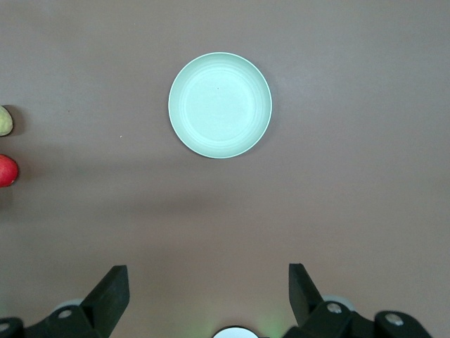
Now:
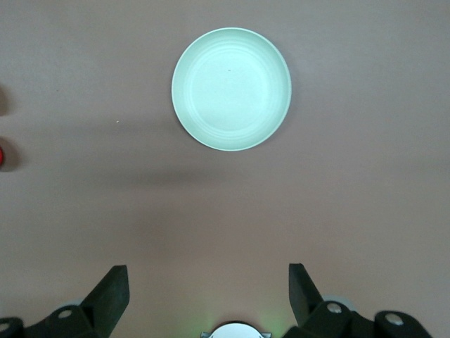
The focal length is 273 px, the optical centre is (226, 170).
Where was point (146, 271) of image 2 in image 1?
[147, 277]
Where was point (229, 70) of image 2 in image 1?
[218, 88]
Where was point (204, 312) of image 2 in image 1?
[203, 317]
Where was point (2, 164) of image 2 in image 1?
[16, 178]
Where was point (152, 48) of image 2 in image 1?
[151, 72]
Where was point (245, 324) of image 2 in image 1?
[243, 328]
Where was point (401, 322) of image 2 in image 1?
on the gripper
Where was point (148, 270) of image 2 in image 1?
[149, 276]
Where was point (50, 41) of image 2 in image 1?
[64, 69]
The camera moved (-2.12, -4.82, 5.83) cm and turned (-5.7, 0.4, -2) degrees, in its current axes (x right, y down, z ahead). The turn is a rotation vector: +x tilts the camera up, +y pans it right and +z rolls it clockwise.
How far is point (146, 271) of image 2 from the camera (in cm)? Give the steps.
Match in image 1: (147, 277)
Lens distortion: small
With the camera's turn undone = (147, 277) rotated by (5.7, -0.4, 2) degrees = (144, 244)
Disparity in y = 244 - 271 = -27 px
Pixels from centre = 244 - 170 = 74 px
Depth = (focal length * move down - pixels from centre * move ahead) / disparity = (273 * (-4.82) - 74 * 5.83) / (-27) = (-1315.86 - 431.42) / (-27) = -1747.28 / (-27) = 64.7 cm
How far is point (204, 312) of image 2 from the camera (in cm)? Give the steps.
Match in image 1: (203, 317)
Lens distortion: small
With the camera's turn undone = (203, 317) rotated by (5.7, -0.4, 2) degrees = (198, 283)
Disparity in y = 283 - 312 = -29 px
Pixels from centre = 283 - 170 = 113 px
Depth = (focal length * move down - pixels from centre * move ahead) / disparity = (273 * (-4.82) - 113 * 5.83) / (-29) = (-1315.86 - 658.79) / (-29) = -1974.65 / (-29) = 68.1 cm
